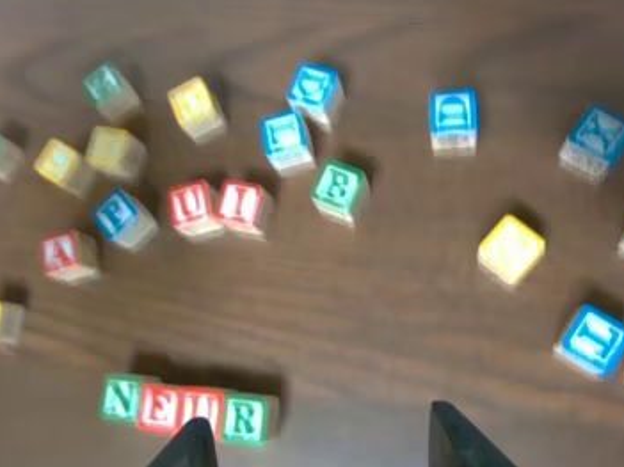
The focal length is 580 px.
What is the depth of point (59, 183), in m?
0.452
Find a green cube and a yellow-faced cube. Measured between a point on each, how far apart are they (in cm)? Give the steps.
Green cube: pixel (342, 185), depth ≈ 39.3 cm
Yellow-faced cube: pixel (512, 247), depth ≈ 35.7 cm
Gap in the image plane ≈ 11.1 cm
Depth gap = 39.3 - 35.7 = 3.6 cm
Total distance = √(gap in the image plane² + depth gap²) = √(11.1² + 3.6²) = 11.7 cm
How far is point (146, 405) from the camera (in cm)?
39.2
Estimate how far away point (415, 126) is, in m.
0.421
